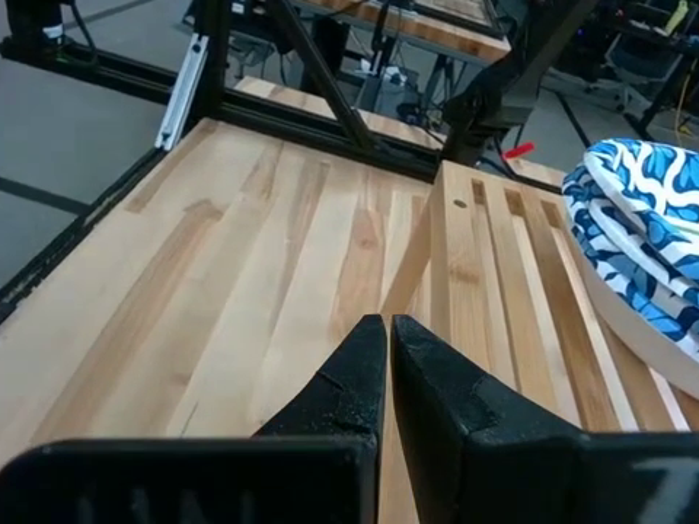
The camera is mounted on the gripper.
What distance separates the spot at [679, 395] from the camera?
21.1 cm

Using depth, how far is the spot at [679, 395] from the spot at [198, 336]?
31.4 cm

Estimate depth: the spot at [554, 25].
50.8 cm

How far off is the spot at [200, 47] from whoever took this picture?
59.5 cm

